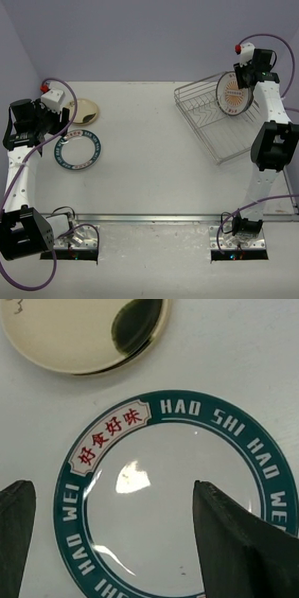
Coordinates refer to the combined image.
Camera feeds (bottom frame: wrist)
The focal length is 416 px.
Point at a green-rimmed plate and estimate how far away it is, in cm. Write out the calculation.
Position in the image: (176, 512)
Edges: (87, 597), (250, 416)
Apparent size = √((250 − 87)² + (597 − 416)²) = 244 px
Real size ≈ 20.1 cm
Distance from the camera = focal length × real size / apparent size = 416 × 20.1 / 244 = 34.3 cm
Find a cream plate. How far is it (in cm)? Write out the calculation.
Position in the image: (86, 300)
Edges: (0, 301), (171, 301)
Apparent size = 171 − 0 = 171 px
Real size ≈ 15.7 cm
Distance from the camera = focal length × real size / apparent size = 416 × 15.7 / 171 = 38.2 cm
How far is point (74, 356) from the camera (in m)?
0.376
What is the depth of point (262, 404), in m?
0.365
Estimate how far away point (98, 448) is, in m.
0.375
